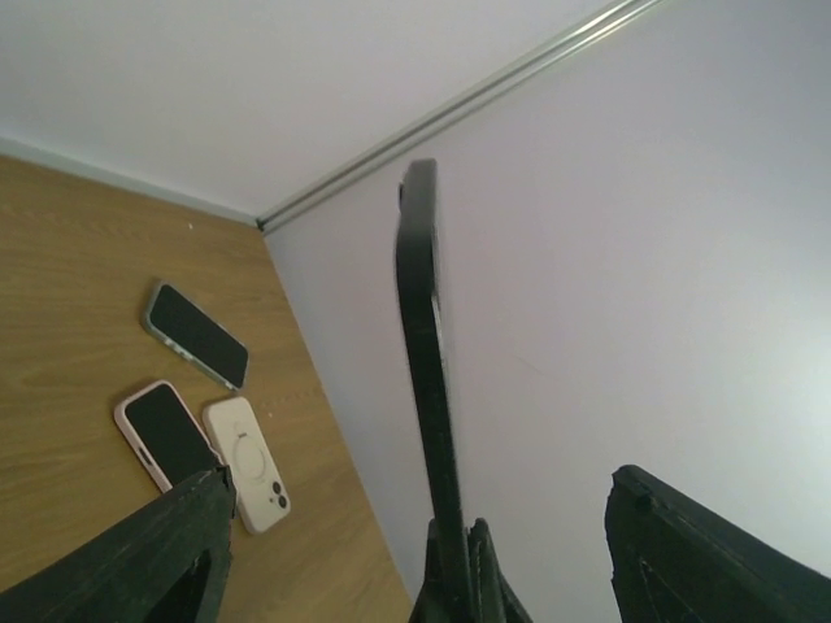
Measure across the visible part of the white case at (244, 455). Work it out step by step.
Actual size ~ 15.0 cm
Edge pixels: (222, 401), (272, 524)
Apparent size = sqrt((272 - 222)**2 + (524 - 401)**2) = 133 px
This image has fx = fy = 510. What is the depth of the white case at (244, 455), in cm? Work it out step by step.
Distance from the camera = focal length * actual size / apparent size = 510 * 15.0 / 133 = 57.5 cm
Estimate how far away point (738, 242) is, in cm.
69.5
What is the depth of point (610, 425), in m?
0.748
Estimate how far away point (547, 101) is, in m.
0.777
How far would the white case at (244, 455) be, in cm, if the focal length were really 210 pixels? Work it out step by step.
Distance from the camera = focal length * actual size / apparent size = 210 * 15.0 / 133 = 23.7 cm
